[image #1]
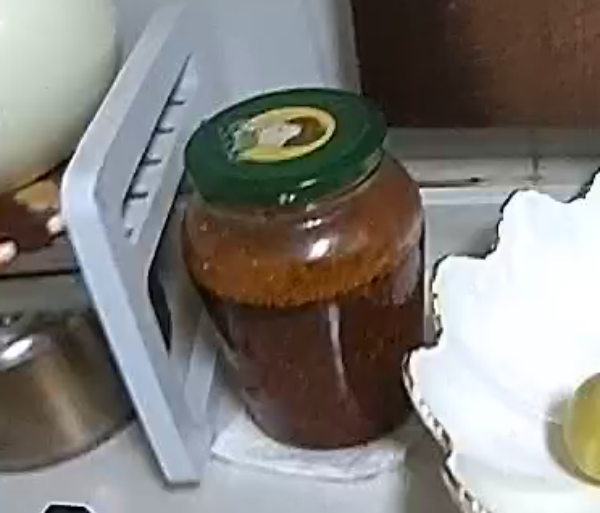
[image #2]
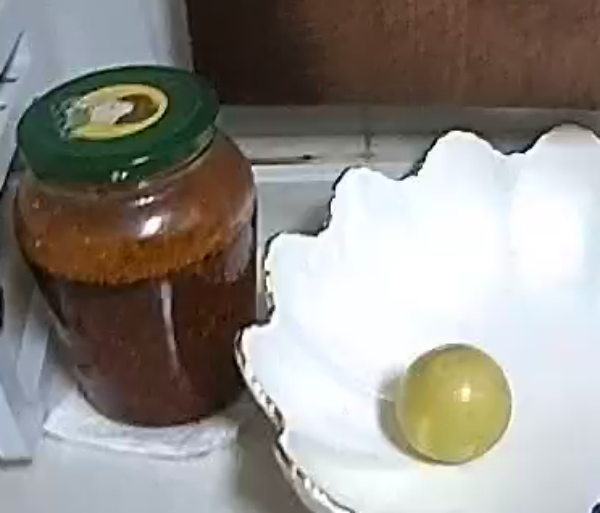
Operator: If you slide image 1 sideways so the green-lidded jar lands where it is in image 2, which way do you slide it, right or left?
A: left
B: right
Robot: A: left
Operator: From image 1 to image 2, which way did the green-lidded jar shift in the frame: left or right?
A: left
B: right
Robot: A: left
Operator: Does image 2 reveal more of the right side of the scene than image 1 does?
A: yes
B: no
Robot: A: yes
